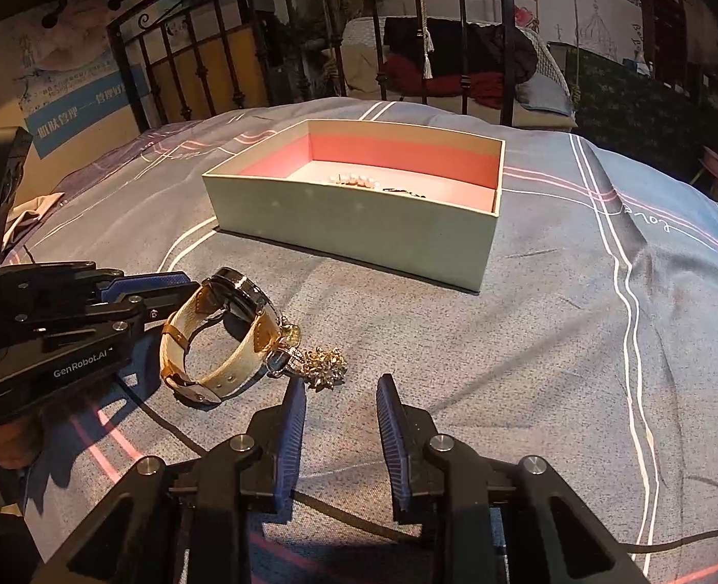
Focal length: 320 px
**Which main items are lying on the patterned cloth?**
an open box, a wristwatch, a sparkly ornament and a dark cable

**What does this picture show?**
Black gripper jaws are positioned over a bed with a grey-blue patterned cover, where a wristwatch and a sparkly ornament lie near an open box with a pink interior.

**Is the point at (325, 366) in front of the box at (355, 227), as seen from the camera? Yes or no?**
yes

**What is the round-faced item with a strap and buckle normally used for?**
telling the time

**What's the depth of the spot at pixel (130, 236) in this frame in cm? Leave out the unit.**
23.5

**Camera-to-spot at pixel (329, 368) range in cm? Leave out the unit.**
13.0

